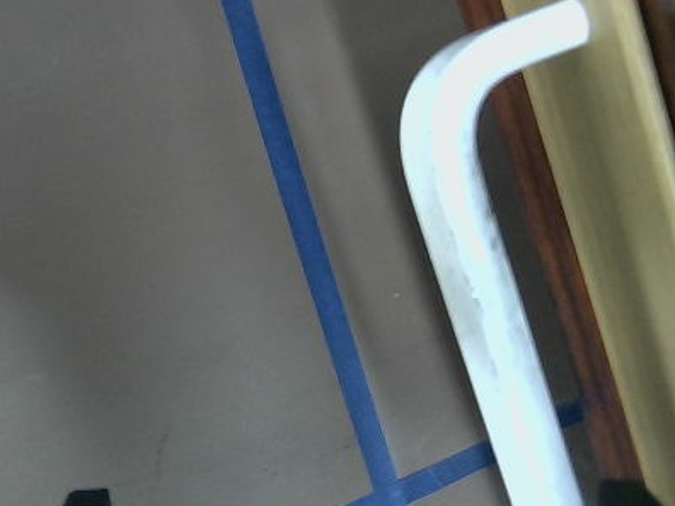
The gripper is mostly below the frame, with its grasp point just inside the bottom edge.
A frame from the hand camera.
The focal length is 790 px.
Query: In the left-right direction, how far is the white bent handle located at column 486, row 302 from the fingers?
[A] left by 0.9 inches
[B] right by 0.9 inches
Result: [B]
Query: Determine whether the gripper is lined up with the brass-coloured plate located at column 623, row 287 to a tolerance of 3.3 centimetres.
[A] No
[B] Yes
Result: [A]
